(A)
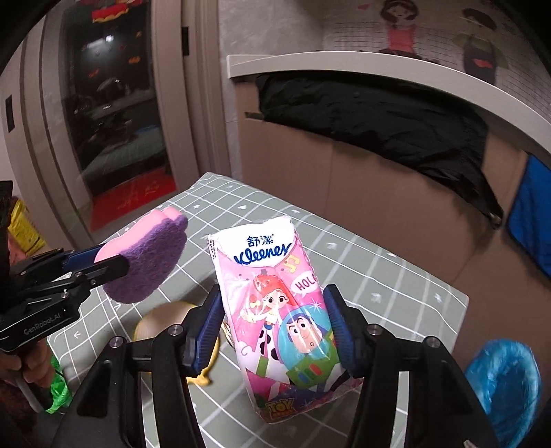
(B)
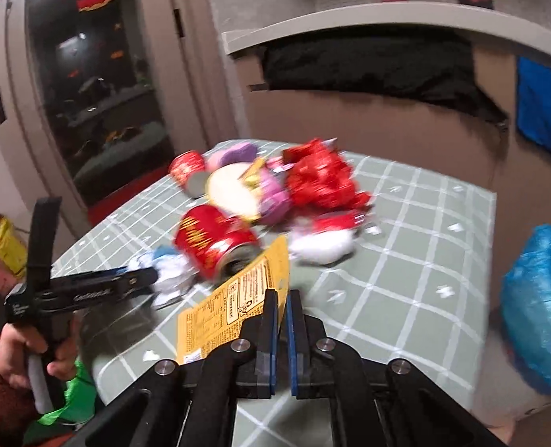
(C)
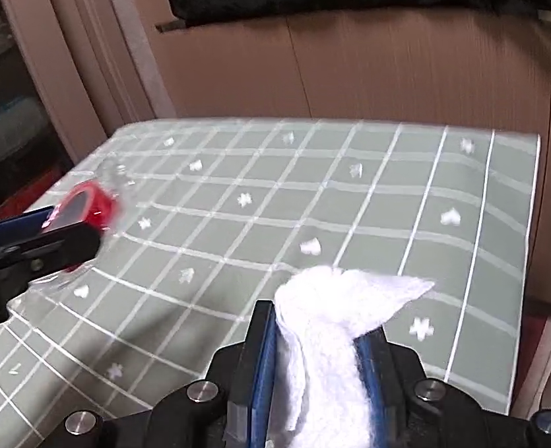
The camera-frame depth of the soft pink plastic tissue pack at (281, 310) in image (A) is 9.4 cm.
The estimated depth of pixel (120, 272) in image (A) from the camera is 13.7 cm.
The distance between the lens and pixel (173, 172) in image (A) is 78.9 cm.
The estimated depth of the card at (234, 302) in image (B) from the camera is 14.8 cm.
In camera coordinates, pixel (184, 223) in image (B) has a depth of 25.1 cm.
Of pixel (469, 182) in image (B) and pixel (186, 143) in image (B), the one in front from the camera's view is pixel (469, 182) in image (B).
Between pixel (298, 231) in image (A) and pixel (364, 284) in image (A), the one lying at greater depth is pixel (298, 231) in image (A).
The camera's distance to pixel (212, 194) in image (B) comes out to 32.0 cm.
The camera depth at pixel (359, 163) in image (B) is 38.3 cm.
